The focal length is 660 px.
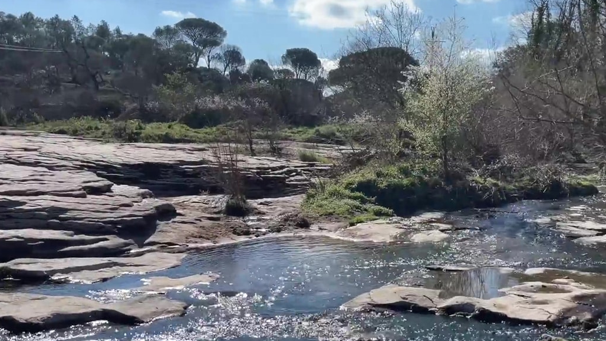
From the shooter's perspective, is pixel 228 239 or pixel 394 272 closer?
pixel 394 272

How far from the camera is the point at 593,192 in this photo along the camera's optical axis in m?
24.1

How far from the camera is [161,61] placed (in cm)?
5840

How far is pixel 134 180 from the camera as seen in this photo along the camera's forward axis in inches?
794

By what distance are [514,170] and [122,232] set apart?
15.4 meters

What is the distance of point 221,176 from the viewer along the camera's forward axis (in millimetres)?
18454

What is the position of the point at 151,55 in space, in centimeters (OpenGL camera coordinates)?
(-1351, 1025, -6031)

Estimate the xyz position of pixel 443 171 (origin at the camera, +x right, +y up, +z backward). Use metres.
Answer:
(4.75, -0.03, -22.20)

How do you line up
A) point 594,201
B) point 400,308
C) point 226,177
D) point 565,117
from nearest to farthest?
point 565,117 → point 400,308 → point 226,177 → point 594,201

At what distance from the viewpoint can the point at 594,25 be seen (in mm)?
7726

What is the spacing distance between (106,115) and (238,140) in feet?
70.7

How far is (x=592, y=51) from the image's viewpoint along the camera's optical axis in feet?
25.6

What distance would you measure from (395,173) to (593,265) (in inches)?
375

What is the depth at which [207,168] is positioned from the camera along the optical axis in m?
21.2

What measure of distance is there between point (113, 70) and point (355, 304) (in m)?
64.8

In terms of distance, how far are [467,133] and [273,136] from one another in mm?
10731

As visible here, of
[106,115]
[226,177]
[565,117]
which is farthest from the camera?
[106,115]

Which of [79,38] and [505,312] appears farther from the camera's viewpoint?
[79,38]

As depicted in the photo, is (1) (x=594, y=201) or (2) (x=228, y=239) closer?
(2) (x=228, y=239)

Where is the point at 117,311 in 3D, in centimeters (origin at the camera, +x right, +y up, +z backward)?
(-263, -201, -947)

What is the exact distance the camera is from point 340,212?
18.1m

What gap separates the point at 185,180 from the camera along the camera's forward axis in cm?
2098

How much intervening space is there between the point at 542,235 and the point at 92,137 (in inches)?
868
